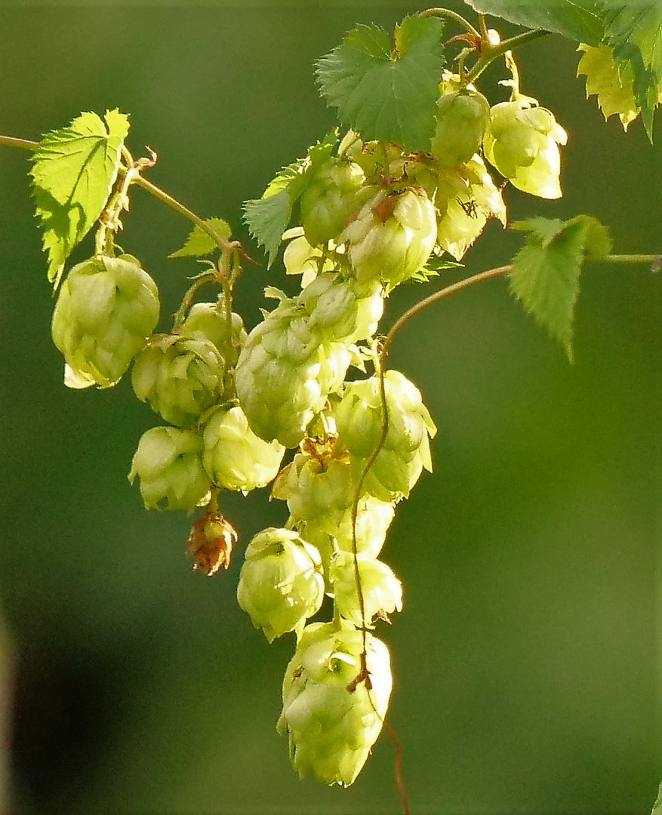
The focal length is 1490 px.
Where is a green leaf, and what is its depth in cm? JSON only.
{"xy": [75, 180], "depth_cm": 36.8}
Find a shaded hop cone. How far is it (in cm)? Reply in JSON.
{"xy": [334, 702], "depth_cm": 35.0}
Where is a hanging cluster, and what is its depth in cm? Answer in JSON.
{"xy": [312, 395], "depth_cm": 32.7}
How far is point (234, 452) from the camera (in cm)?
34.5
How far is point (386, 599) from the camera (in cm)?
36.9
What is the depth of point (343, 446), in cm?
35.1
